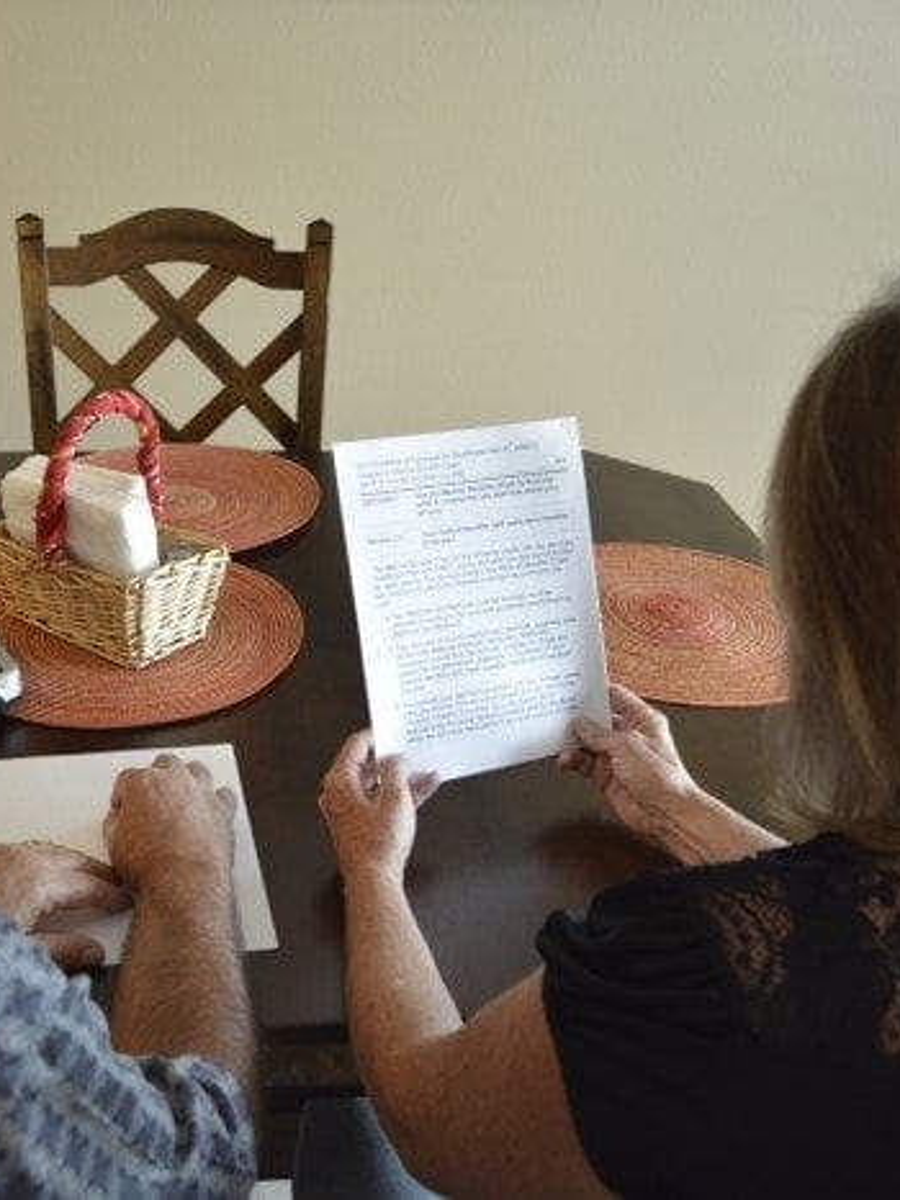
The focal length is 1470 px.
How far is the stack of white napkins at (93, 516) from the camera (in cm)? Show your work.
Opposite edges: (0, 497), (158, 532)
True size ≈ 14.8 cm
Apparent size = √((158 - 0)² + (532 - 497)²) = 162 px
Distance = focal length · true size / apparent size = 1470 · 14.8 / 162 = 134.3 cm
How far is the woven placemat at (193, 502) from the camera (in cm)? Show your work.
Opposite edges: (84, 459), (320, 485)
True size ≈ 28.9 cm
Apparent size = √((320 - 84)² + (485 - 459)²) = 237 px
Distance = focal length · true size / apparent size = 1470 · 28.9 / 237 = 179.3 cm
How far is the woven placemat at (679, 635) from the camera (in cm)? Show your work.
Opposite edges: (603, 624), (782, 625)
True size ≈ 18.3 cm
Apparent size = √((782 - 603)² + (625 - 624)²) = 179 px
Distance = focal length · true size / apparent size = 1470 · 18.3 / 179 = 150.3 cm
